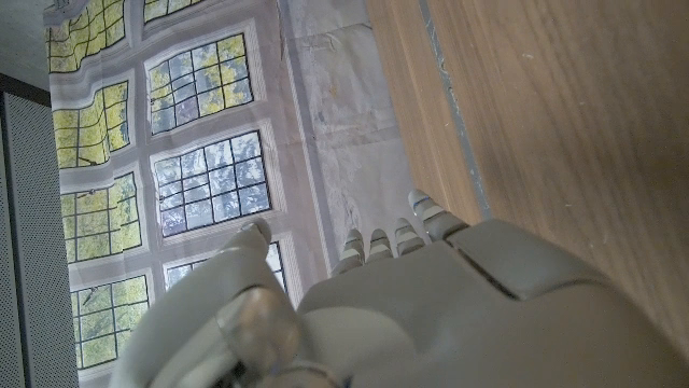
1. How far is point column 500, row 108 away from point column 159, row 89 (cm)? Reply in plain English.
Close to 72.4 cm.
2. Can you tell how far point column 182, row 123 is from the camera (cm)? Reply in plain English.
The depth is 56.8 cm.
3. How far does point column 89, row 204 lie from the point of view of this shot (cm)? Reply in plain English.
Looks like 62.4 cm.
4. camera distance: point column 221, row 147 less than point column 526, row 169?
no
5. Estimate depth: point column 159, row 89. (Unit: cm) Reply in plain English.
Roughly 59.2 cm from the viewpoint.
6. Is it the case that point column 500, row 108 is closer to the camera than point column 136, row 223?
yes
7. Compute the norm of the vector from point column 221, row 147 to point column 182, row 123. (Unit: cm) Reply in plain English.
About 12.2 cm apart.
